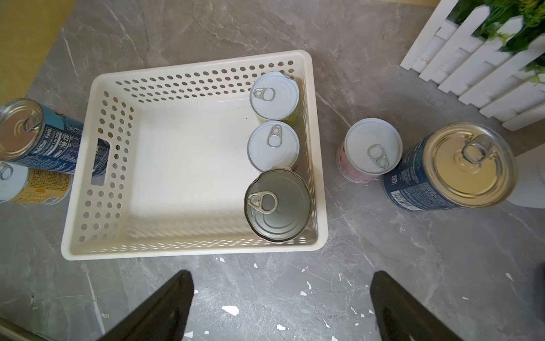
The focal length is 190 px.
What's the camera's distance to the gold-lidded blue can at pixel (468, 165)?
0.197m.

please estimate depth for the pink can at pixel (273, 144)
0.272m.

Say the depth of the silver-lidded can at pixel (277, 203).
0.207m.

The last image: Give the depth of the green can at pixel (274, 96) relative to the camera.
0.287m.

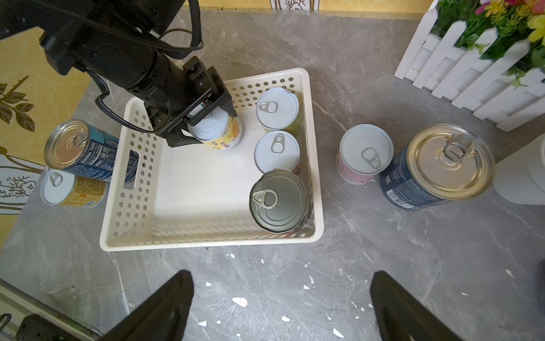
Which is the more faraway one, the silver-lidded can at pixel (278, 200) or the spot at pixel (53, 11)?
The silver-lidded can at pixel (278, 200).

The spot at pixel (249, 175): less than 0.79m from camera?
Yep.

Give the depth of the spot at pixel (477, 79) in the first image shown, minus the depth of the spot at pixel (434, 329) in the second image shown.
0.221m.

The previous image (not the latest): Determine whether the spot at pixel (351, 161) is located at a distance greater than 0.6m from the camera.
Nope.

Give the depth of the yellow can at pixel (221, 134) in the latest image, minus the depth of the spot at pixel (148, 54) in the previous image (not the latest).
-0.084m.

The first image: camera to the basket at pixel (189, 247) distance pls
0.237m.

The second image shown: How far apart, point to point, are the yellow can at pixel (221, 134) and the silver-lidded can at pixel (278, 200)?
0.155m.

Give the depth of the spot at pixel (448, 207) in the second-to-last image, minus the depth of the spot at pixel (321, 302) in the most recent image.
-0.088m.

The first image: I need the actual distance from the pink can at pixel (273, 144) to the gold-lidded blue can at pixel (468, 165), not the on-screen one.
0.218m.

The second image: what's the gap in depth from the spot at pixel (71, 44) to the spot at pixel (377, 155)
0.129m.

